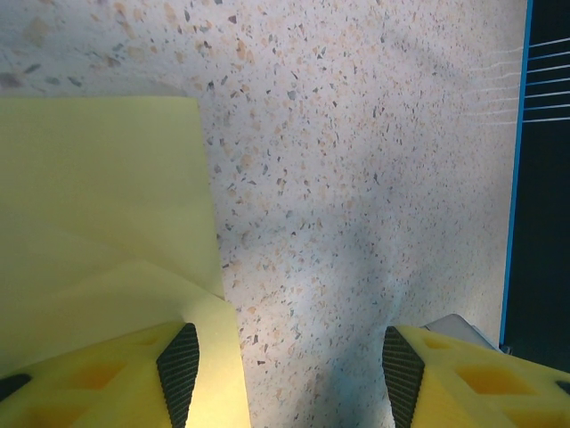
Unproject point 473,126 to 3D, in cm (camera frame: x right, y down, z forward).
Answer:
(16.7, -7.7, 30.5)

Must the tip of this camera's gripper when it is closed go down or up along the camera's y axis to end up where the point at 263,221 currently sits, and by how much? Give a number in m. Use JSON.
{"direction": "up", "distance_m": 0.031}

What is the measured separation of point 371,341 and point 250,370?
93mm

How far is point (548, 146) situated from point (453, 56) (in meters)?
0.379

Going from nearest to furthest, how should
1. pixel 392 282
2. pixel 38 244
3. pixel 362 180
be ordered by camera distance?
pixel 38 244 → pixel 362 180 → pixel 392 282

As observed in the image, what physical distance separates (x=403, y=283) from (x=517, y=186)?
0.441m

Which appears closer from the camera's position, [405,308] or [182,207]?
[182,207]

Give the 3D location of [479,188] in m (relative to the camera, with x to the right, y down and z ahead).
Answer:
(0.192, -0.025, 0.339)

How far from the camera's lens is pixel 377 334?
0.643 ft

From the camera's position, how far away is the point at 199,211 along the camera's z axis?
0.328 feet

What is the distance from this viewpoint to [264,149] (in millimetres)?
118

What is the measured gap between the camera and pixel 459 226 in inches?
11.76

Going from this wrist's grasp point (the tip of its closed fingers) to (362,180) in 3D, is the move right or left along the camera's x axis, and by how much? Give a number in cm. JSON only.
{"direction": "right", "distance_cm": 3.6}

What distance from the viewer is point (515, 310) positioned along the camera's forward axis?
0.556m

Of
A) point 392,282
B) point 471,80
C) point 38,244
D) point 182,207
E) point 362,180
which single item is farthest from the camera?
point 471,80

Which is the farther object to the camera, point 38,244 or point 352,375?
point 352,375

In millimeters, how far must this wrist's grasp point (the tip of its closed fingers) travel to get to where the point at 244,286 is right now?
29

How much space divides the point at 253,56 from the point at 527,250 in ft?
1.940

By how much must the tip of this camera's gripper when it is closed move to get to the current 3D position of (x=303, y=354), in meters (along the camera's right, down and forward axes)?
(0.006, 0.025, 0.051)

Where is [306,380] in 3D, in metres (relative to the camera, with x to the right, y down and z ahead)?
(0.009, 0.072, 0.148)

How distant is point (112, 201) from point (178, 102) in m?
0.032

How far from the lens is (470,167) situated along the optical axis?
12.15 inches

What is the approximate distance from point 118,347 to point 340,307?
0.361 feet

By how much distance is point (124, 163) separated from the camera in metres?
0.082

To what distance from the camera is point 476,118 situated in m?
0.310

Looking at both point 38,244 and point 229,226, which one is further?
point 229,226

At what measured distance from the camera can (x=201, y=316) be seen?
0.104 metres
